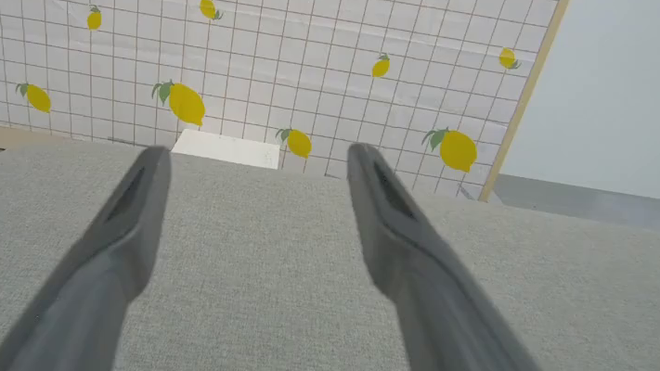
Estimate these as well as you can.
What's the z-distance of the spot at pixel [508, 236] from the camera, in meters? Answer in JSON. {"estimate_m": 0.467}
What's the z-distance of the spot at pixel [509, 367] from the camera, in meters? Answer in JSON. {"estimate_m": 0.066}
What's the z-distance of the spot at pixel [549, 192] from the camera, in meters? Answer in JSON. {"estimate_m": 1.331}
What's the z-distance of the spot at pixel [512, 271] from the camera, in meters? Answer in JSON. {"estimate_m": 0.412}
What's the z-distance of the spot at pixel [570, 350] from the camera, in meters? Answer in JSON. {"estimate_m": 0.347}
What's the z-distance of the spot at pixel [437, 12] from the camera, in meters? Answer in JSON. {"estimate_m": 0.881}
